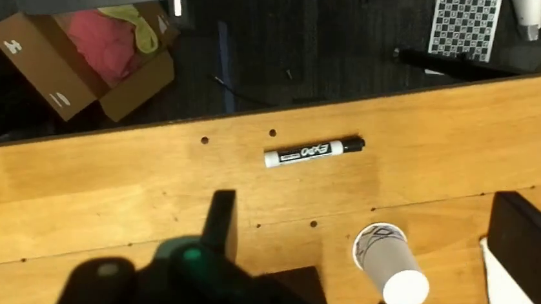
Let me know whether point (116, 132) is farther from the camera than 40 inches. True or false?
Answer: False.
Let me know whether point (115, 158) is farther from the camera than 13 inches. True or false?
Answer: True.
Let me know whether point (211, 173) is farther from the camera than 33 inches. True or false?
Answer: False.
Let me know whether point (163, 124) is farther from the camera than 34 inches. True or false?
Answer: False.
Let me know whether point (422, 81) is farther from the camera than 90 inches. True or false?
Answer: False.
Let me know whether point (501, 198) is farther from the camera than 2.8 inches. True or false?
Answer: True.
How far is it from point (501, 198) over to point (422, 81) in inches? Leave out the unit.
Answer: 56.8
